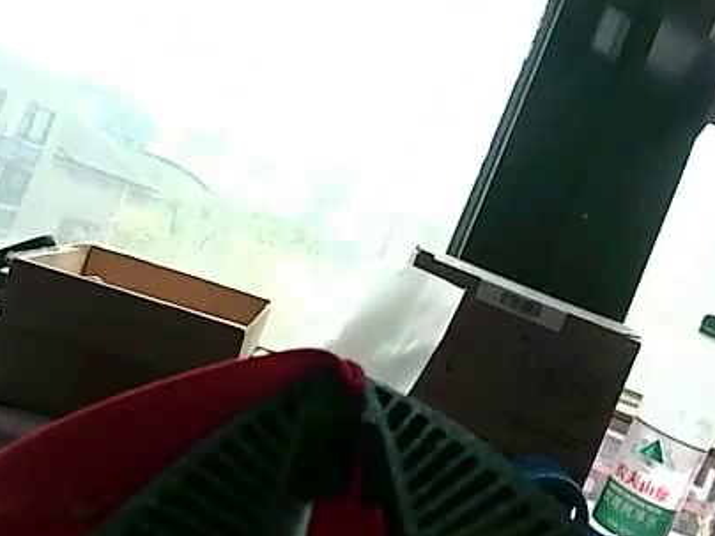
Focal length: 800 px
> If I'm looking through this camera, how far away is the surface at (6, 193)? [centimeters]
95.6 cm
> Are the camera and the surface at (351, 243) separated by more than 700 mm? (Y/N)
Y
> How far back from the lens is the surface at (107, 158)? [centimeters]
95.6 cm
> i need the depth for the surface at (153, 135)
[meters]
0.956 m
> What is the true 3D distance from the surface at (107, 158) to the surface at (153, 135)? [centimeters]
6.0 cm
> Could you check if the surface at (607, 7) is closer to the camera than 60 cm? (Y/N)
N
